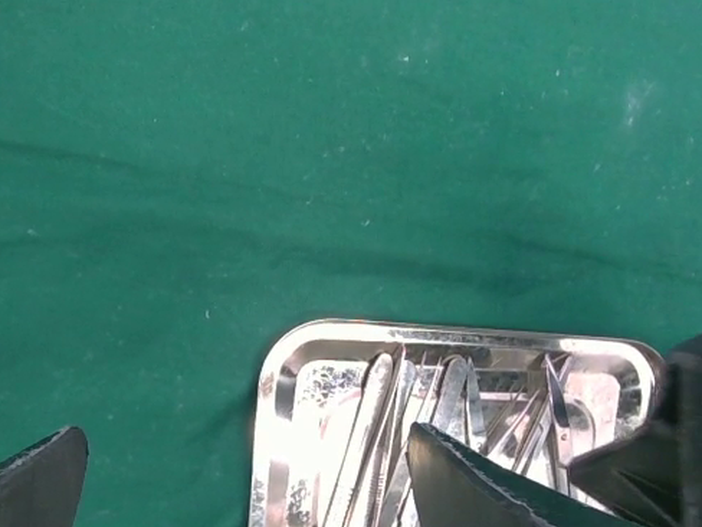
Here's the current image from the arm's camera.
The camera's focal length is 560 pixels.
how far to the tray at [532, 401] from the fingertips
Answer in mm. 225 mm in a straight line.
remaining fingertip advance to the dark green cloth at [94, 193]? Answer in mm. I'd say 135 mm.
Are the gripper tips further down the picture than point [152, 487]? No.
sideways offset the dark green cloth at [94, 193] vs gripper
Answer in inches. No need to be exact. It's 3 in left.
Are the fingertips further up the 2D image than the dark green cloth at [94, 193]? No.
